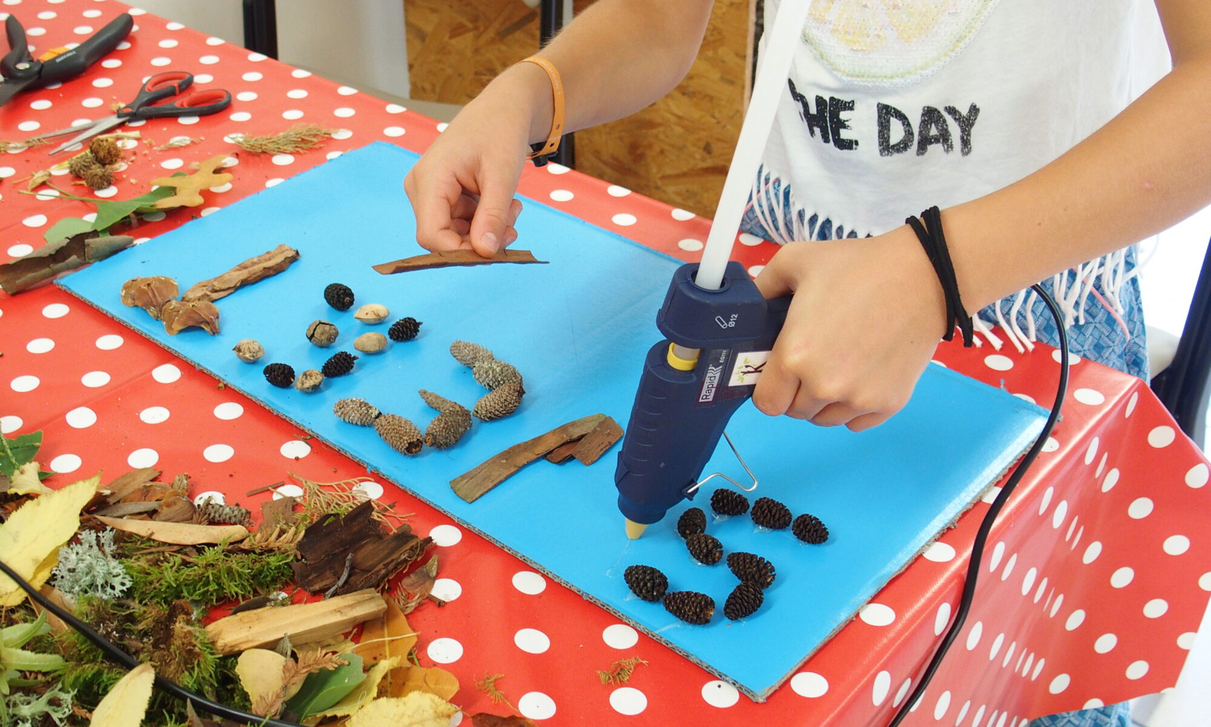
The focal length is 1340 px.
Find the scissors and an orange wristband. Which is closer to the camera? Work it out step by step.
Scissors: at (150, 106), depth ≈ 110.9 cm
Orange wristband: at (557, 108), depth ≈ 90.9 cm
Depths: 90.9 < 110.9
Closer: orange wristband
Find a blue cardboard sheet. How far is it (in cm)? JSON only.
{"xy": [569, 383], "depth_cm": 82.9}
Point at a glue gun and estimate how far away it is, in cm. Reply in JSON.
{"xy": [691, 386], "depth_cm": 66.9}
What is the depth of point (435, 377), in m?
0.829
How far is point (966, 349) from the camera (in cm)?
87.1
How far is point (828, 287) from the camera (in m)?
0.677
